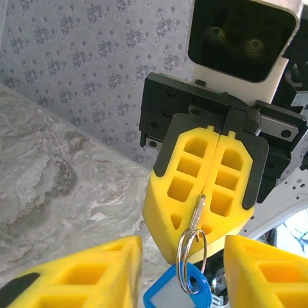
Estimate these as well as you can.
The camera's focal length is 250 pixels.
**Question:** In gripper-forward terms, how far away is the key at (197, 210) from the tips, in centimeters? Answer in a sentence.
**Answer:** The approach-axis offset between the TCP and the key at (197, 210) is 1.7 centimeters.

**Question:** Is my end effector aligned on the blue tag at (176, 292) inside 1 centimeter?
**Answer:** no

